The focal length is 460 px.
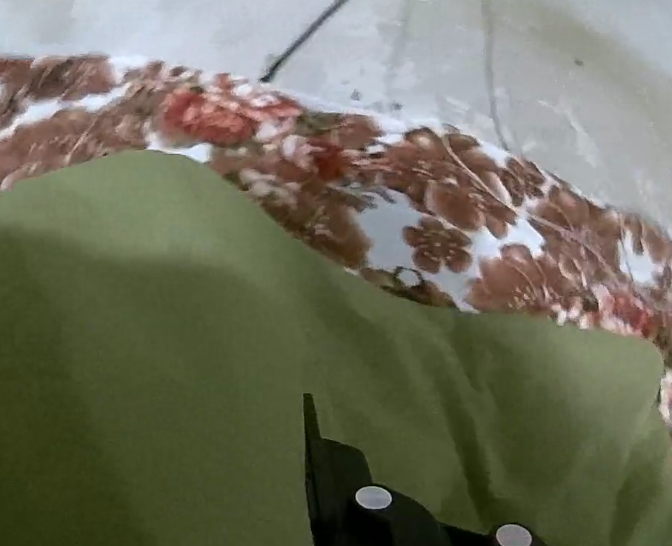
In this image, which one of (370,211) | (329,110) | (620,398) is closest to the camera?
(620,398)

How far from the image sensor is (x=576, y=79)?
60.4 cm

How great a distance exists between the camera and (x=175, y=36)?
62.0cm

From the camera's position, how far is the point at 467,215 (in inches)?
23.10

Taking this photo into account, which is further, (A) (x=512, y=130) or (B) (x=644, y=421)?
(A) (x=512, y=130)

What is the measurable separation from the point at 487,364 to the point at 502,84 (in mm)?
469

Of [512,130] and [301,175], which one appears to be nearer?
[301,175]

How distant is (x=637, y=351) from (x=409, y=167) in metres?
0.38

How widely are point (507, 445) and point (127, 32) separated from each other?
0.76 m

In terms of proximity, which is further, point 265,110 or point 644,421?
point 265,110

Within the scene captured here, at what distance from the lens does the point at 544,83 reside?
616 millimetres

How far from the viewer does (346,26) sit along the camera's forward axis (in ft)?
1.98

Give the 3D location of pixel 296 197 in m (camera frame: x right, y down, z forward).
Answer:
(-0.044, -0.087, 0.519)

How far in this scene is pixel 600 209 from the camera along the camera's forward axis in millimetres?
638

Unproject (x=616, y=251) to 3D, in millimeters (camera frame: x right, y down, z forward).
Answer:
(457, -41, 639)

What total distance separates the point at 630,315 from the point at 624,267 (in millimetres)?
106

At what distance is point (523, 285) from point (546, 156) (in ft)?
0.91

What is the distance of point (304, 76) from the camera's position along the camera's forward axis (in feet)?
2.14

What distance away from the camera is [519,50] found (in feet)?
1.95

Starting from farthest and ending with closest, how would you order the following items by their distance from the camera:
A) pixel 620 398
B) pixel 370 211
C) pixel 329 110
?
1. pixel 329 110
2. pixel 370 211
3. pixel 620 398

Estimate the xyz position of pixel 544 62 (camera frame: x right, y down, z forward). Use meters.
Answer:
(0.329, -0.321, 0.598)

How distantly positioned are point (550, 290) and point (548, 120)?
292mm

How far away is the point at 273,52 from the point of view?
2.071 ft
